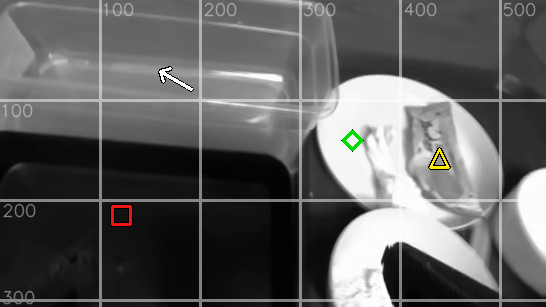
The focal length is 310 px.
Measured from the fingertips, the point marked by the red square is 8 inches away.
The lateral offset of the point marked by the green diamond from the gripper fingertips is 5 inches to the right.
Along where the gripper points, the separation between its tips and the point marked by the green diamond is 9 inches.
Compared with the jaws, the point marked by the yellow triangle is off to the right.
